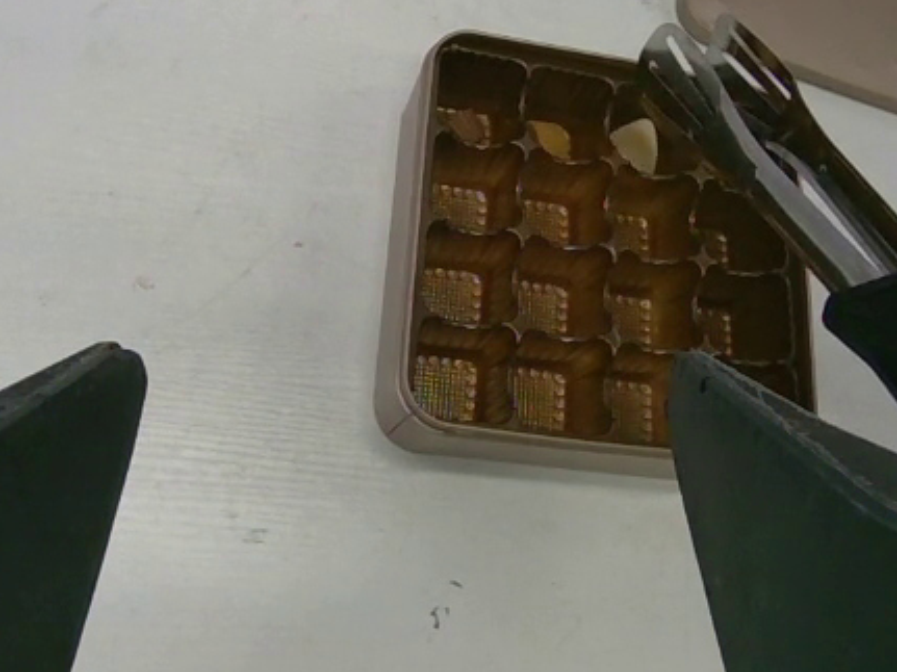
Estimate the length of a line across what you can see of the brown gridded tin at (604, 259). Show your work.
True size ≈ 18.8 cm
Edges: (395, 235), (804, 282)
Size in pixels = √((804 - 395)² + (282 - 235)²) = 412 px
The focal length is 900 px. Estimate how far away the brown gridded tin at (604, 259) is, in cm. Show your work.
Depth = focal length × true size / size in pixels = 900 × 18.8 / 412 = 41.1 cm
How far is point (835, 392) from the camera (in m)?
0.46
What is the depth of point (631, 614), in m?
0.40
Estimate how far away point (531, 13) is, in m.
0.49
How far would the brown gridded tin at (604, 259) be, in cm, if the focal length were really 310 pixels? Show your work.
Depth = focal length × true size / size in pixels = 310 × 18.8 / 412 = 14.1 cm
